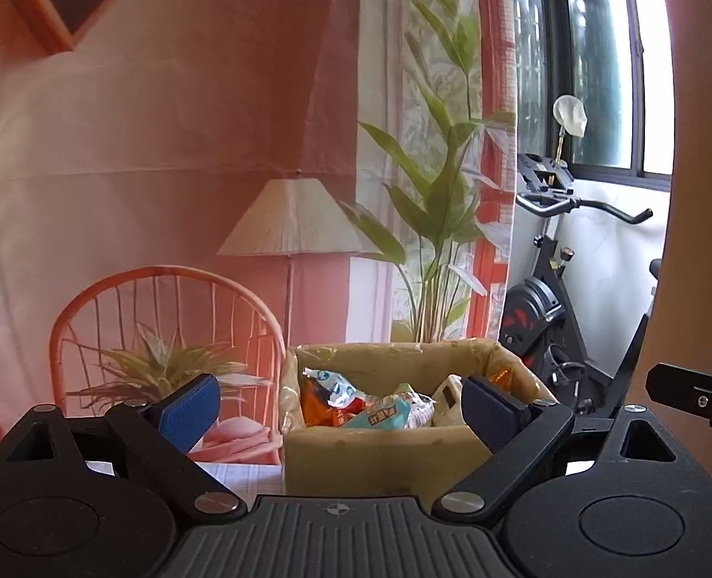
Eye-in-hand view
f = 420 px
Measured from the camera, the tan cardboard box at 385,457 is 357 millimeters away.
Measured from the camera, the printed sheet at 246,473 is 583 millimeters away.
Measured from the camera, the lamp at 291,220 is 629 millimeters away.
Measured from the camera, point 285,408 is 386 millimeters away.
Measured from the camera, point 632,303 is 1284 millimeters away.
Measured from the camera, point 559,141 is 1710 millimeters away.
